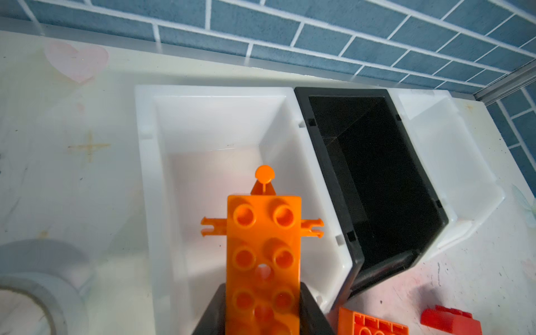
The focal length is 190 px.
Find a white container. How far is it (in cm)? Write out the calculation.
Location: (462, 178)
Opposite edges: (436, 90), (464, 239)
Size in pixels = √((464 − 436)² + (239 − 90)²) = 152 px
Physical size ≈ 18.5 cm
Depth = focal length × physical size / size in pixels = 190 × 18.5 / 152 = 23.1 cm
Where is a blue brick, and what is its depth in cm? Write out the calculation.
Location: (241, 21)
Opposite edges: (211, 14), (293, 35)
Size in pixels = √((293 − 211)² + (35 − 14)²) = 85 px
Physical size ≈ 11.5 cm
Depth = focal length × physical size / size in pixels = 190 × 11.5 / 85 = 25.7 cm
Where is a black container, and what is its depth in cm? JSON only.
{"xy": [382, 193], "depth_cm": 22.1}
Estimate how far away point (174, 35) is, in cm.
24.6
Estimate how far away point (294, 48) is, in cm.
29.1
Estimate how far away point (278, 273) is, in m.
0.077
